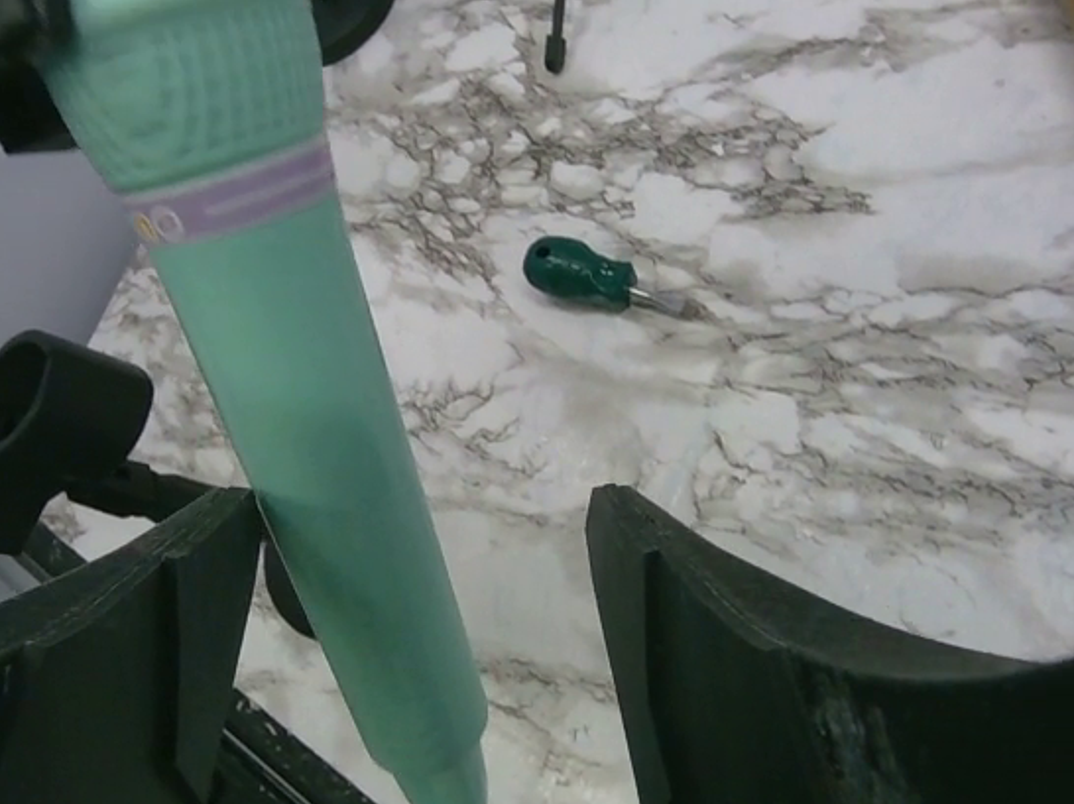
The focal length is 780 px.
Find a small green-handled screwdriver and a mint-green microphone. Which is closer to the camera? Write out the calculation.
Small green-handled screwdriver: pixel (563, 268), depth ≈ 41.4 cm
Mint-green microphone: pixel (187, 81), depth ≈ 10.9 cm
Depths: 10.9 < 41.4
Answer: mint-green microphone
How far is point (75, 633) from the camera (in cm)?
7.9
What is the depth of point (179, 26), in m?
0.10
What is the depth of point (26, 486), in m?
0.27
